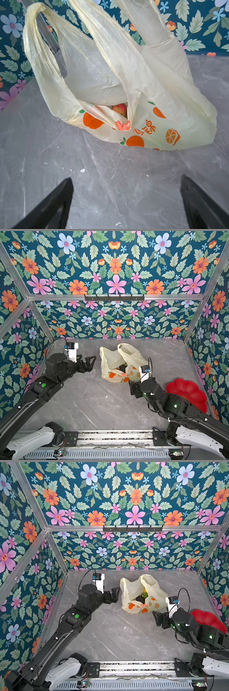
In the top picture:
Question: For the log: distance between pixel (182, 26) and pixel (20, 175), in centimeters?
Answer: Around 71.5 centimeters.

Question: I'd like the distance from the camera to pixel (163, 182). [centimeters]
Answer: I'd estimate 30.2 centimeters.

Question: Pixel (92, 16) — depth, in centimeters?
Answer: 12.9 centimeters from the camera.

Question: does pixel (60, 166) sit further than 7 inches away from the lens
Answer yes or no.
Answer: yes

